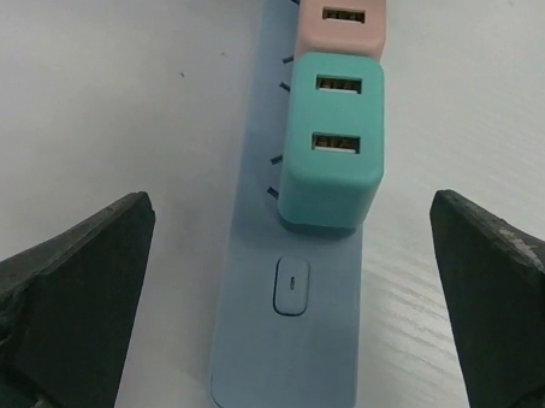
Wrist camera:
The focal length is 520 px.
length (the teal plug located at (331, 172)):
49 mm
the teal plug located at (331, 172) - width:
25 mm
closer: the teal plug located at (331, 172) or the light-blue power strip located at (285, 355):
the teal plug
